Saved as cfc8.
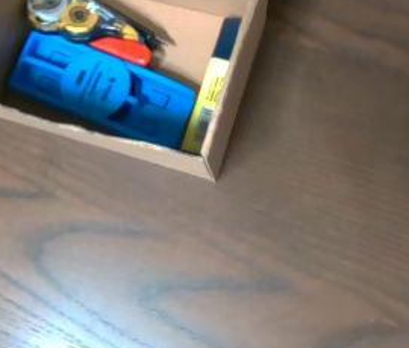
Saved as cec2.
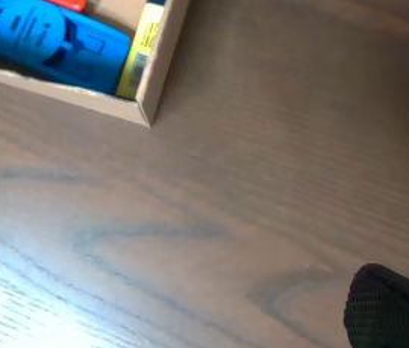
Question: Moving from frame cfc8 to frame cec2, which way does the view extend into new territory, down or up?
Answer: down

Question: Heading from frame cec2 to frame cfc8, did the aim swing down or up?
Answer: up

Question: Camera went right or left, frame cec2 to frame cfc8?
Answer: left

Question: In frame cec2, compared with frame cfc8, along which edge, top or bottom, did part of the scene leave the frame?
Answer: top

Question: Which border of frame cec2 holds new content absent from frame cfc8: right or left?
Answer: right

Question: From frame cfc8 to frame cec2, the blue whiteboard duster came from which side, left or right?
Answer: right

